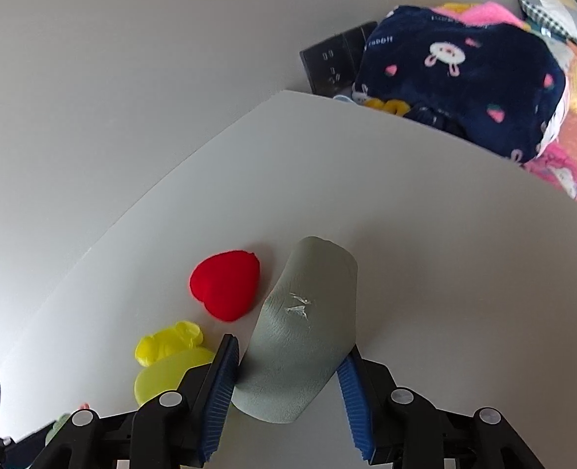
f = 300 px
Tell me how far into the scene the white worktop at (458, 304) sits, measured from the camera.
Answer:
Roughly 14.3 centimeters.
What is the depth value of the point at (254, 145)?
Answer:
Maybe 29.7 centimeters.
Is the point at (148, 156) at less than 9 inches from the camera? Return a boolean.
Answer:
False
